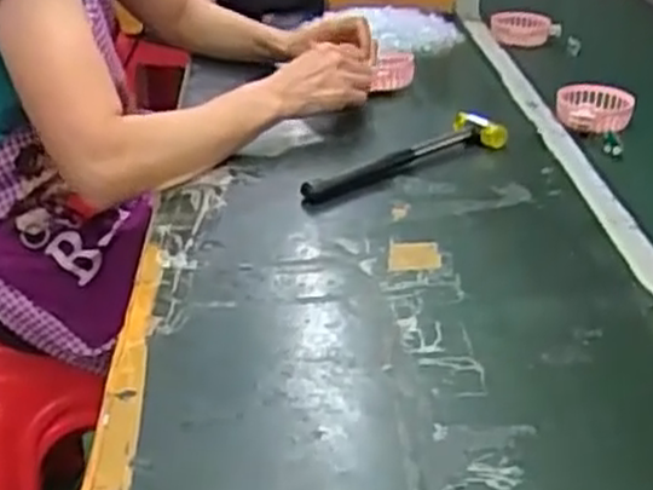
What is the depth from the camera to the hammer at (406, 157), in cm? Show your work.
Opposite edges: (300, 188), (502, 124)
True span parallel to the image plane ≈ 21.5 cm
Span in the image = √((502 − 300)² + (188 − 124)²) = 212 px
Focal length ≈ 920 px
Depth = focal length × true span / span in the image = 920 × 21.5 / 212 = 93.3 cm
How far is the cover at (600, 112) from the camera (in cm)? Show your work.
Opposite edges: (555, 105), (634, 112)
True span parallel to the image plane ≈ 9.6 cm
Span in the image = √((634 − 555)² + (112 − 105)²) = 79 px
Depth = focal length × true span / span in the image = 920 × 9.6 / 79 = 111.8 cm
